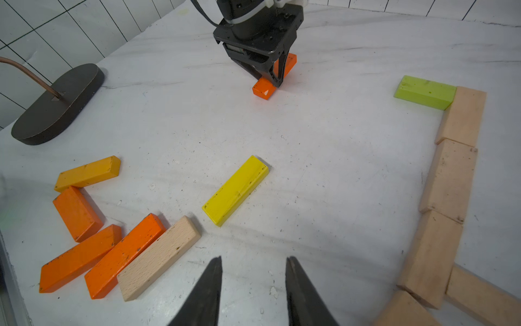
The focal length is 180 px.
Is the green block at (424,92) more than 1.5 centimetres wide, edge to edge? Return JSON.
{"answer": true}
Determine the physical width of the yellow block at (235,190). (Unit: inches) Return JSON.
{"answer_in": 1.2}
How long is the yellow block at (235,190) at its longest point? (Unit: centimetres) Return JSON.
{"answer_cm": 8.9}
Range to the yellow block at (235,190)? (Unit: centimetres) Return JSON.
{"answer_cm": 22.1}
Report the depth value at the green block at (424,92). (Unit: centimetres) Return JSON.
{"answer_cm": 24.3}
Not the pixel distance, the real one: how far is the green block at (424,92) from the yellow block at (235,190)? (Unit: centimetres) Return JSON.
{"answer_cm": 27.7}
